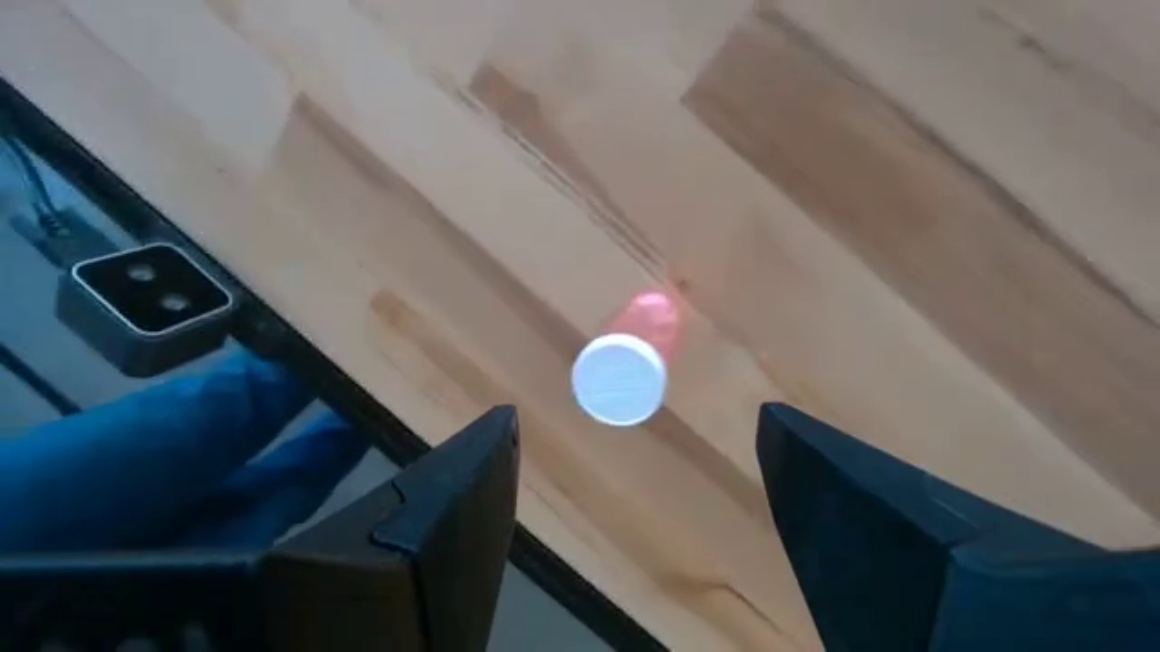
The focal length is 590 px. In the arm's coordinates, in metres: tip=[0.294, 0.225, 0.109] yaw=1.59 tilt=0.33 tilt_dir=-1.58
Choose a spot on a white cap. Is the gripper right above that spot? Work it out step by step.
White cap: pixel (635, 379)
Where the gripper would land: (724, 273)
Error right in the picture ≈ -0.013 m
Error up in the picture ≈ -0.011 m
Picture right, in the arm's axes = (cos(yaw), sin(yaw)) = (cos(1.59), sin(1.59)) = (-0.019, 1.000)
Picture up, in the arm's axes = (-sin(yaw), cos(yaw)) = (-1.000, -0.019)
Move = error right × picture right + error up × picture up = -0.013 × (-0.019, 1.000) + (-0.011) × (-1.000, -0.019) = (0.011, -0.013) m
Goal = tip + move = (0.294, 0.225) + (0.011, -0.013) = (0.305, 0.212) m
Length of the move = √(0.011² + (-0.013)²) = 0.017 m
Lined up (within 0.02 m)? 0.017 < 0.02, so yes
